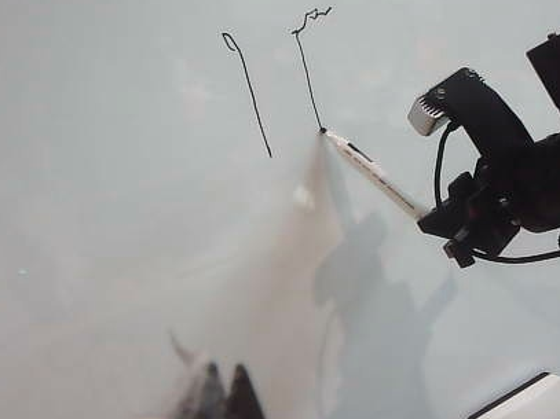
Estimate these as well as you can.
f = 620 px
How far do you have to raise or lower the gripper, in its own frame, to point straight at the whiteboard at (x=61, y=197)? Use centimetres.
Down: 20 centimeters.

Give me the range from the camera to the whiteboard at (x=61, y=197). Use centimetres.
Approximately 50 centimeters.

